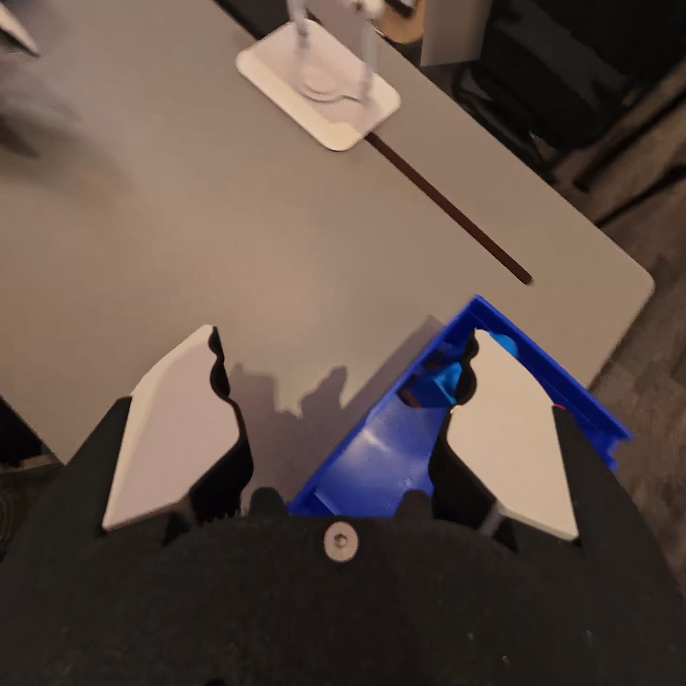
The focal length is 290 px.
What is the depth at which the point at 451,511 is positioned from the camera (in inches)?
2.83

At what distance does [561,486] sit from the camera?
62mm

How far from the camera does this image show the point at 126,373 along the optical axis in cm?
34.1

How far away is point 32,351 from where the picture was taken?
0.333 m

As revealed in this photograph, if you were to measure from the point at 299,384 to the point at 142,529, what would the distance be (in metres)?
0.311

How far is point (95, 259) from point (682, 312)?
2.180 meters

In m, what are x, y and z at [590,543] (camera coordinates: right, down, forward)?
(0.046, 0.037, 0.053)

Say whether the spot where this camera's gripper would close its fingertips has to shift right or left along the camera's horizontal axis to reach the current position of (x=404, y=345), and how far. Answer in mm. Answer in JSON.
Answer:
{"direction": "right", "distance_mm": 84}

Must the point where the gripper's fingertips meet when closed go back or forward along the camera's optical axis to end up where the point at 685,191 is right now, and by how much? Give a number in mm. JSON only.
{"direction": "forward", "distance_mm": 1388}

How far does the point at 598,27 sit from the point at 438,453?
1227mm

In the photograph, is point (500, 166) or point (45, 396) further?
point (500, 166)

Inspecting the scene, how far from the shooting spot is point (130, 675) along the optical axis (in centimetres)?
3.6

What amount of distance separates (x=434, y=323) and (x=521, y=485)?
358 mm

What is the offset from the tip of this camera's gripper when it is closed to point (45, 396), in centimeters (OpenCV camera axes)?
(-33.6, 7.0, 18.2)

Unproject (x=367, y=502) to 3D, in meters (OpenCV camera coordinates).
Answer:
(0.030, 0.190, 0.344)

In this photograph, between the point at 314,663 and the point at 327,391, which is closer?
the point at 314,663

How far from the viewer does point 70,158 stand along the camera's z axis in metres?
0.385

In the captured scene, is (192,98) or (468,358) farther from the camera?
(192,98)

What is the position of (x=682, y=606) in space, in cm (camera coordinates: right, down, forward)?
(5.4, 4.2, 4.6)

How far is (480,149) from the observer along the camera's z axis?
477mm

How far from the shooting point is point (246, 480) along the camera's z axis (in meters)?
0.075

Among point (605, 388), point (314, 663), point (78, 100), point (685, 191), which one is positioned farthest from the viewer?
point (685, 191)

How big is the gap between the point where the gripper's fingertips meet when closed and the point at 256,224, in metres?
0.323

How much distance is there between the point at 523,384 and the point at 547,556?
0.167 feet

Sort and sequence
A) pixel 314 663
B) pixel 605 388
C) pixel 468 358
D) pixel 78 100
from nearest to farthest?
pixel 314 663 < pixel 468 358 < pixel 78 100 < pixel 605 388

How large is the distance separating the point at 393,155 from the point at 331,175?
10.8cm

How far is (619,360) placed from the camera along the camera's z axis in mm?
1277
